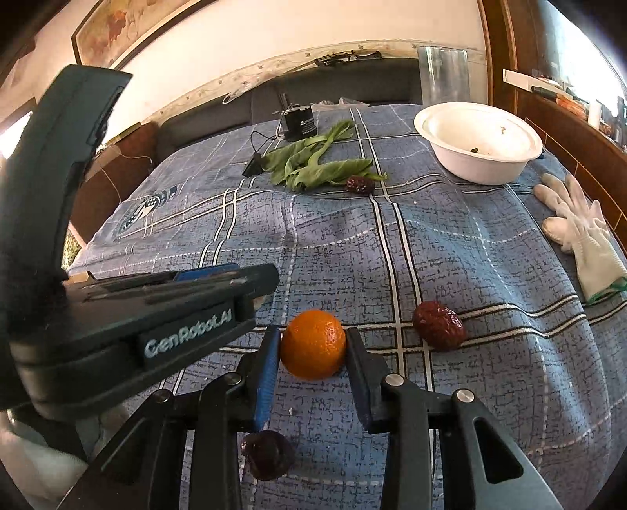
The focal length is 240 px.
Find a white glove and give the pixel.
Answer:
(580, 231)

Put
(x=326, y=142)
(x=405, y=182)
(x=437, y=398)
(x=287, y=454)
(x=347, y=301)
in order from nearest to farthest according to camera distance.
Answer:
1. (x=437, y=398)
2. (x=287, y=454)
3. (x=347, y=301)
4. (x=405, y=182)
5. (x=326, y=142)

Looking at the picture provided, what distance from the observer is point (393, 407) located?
6.6 cm

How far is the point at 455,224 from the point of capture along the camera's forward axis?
154 mm

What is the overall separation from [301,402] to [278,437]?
0.025 meters

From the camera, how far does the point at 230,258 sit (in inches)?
7.63

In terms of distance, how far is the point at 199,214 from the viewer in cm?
25.9

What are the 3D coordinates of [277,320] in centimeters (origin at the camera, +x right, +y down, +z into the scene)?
(-2.0, 3.2, 15.1)

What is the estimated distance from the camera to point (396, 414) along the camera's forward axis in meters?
0.060

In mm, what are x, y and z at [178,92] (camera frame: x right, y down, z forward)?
(-925, -1259, 1167)

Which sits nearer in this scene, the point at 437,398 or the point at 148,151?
the point at 437,398

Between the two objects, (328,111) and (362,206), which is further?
(328,111)

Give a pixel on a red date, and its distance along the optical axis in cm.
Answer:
(438,325), 10.9 cm

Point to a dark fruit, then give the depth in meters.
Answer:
(269, 454), 0.084 meters

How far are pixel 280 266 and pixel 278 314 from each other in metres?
0.041

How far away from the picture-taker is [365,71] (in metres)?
0.822

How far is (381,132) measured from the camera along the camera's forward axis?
1.031 ft

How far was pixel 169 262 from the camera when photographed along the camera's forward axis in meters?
0.215

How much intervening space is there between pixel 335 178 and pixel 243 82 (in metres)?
1.430

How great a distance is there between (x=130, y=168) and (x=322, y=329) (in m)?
1.777
